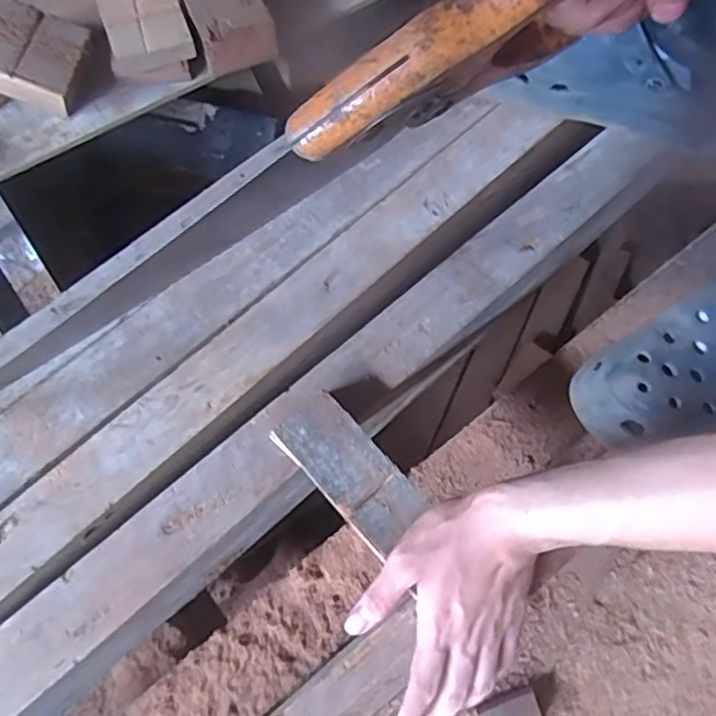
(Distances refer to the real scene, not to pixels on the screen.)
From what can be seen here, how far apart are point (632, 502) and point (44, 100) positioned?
70.1 cm

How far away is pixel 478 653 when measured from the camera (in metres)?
0.39

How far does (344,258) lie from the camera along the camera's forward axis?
20.13 inches

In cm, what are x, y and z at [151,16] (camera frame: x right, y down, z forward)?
(-22.7, -37.8, 70.3)

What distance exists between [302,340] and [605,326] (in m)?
0.30

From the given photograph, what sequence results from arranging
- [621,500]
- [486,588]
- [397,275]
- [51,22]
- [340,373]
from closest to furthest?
[621,500] < [486,588] < [340,373] < [397,275] < [51,22]

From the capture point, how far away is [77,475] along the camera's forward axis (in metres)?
0.45

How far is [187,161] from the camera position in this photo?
0.91m

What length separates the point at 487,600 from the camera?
1.273ft

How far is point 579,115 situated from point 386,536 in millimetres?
396

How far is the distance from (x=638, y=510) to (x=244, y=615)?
326 millimetres

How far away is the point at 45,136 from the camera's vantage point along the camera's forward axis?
2.342 feet

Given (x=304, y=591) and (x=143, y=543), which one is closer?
(x=143, y=543)

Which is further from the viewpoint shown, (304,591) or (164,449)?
(304,591)

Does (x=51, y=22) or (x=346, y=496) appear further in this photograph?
(x=51, y=22)

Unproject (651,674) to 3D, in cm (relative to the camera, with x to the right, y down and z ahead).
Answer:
(35.6, 38.2, 79.3)

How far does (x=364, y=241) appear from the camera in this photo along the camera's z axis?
1.692ft

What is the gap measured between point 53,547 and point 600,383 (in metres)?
0.38

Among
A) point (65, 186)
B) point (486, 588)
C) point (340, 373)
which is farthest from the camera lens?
point (65, 186)

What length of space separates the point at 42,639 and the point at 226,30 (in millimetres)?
618

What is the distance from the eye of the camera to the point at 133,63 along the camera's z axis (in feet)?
2.26

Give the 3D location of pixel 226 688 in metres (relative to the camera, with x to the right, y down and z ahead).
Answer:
(-0.099, 0.247, 0.499)

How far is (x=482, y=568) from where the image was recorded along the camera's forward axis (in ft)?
1.26
